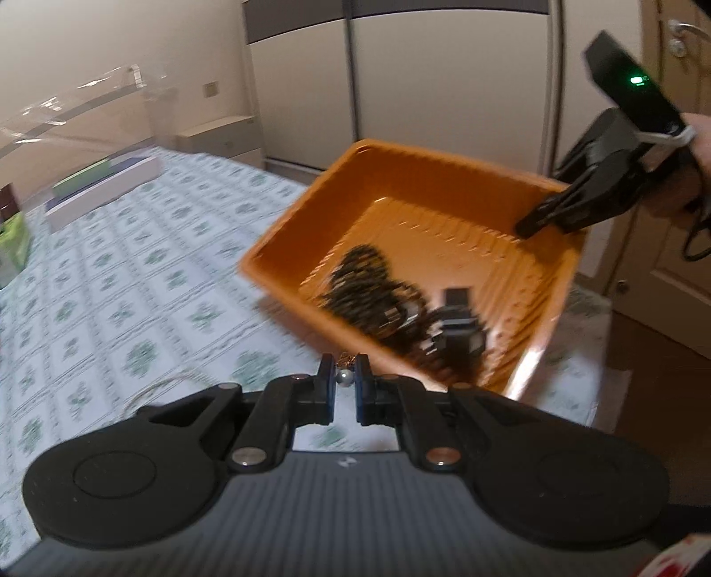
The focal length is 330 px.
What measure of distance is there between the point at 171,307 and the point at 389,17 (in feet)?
4.206

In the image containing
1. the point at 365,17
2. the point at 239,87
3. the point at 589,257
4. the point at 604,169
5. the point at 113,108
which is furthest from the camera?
the point at 239,87

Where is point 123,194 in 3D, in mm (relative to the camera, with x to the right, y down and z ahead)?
(-579, -227, 694)

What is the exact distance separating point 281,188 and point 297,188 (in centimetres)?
3.0

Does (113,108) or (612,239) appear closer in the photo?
(612,239)

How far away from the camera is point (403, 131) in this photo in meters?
1.253

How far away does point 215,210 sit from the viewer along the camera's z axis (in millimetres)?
526

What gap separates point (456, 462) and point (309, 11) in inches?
68.51

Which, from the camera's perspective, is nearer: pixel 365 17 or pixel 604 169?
pixel 604 169

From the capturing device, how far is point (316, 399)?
0.097m

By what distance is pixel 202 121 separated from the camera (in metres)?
1.680

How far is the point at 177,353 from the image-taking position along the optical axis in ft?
0.924

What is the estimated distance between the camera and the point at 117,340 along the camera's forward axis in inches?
11.78

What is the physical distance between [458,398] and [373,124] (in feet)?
4.774

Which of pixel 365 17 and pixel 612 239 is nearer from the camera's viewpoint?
pixel 612 239

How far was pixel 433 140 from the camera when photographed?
118.0 centimetres

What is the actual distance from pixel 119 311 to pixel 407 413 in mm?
392

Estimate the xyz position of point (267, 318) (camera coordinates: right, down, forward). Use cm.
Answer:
(-7.7, 3.5, 31.3)

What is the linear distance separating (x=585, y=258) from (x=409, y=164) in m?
1.010

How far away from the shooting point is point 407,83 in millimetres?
1109

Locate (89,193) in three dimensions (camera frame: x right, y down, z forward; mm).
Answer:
(-644, -221, 623)

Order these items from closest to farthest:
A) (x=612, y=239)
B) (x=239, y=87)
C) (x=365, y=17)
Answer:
(x=612, y=239)
(x=365, y=17)
(x=239, y=87)

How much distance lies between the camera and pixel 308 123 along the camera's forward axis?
1605 mm
